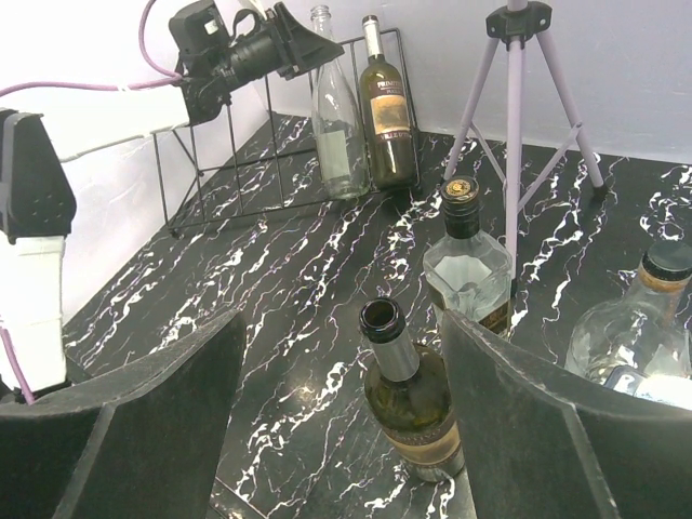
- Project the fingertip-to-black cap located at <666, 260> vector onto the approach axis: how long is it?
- about 0.096 m
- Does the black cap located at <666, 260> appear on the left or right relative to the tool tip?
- right
